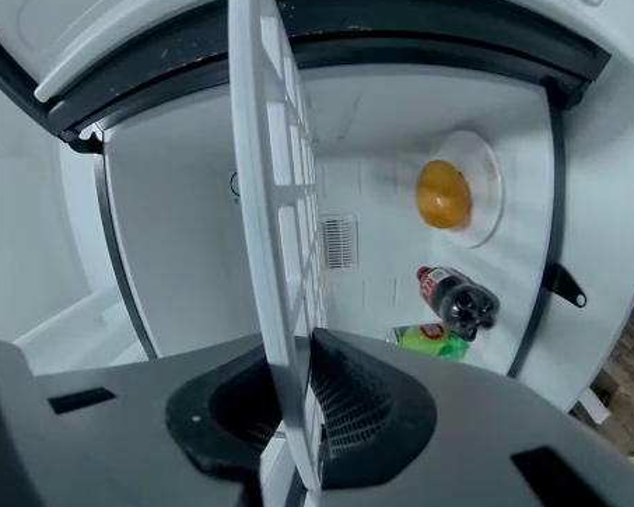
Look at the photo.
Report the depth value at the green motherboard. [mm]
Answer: no green motherboard in view
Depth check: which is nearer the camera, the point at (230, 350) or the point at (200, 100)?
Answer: the point at (230, 350)
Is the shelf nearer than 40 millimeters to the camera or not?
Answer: no
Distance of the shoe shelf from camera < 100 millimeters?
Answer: not in view
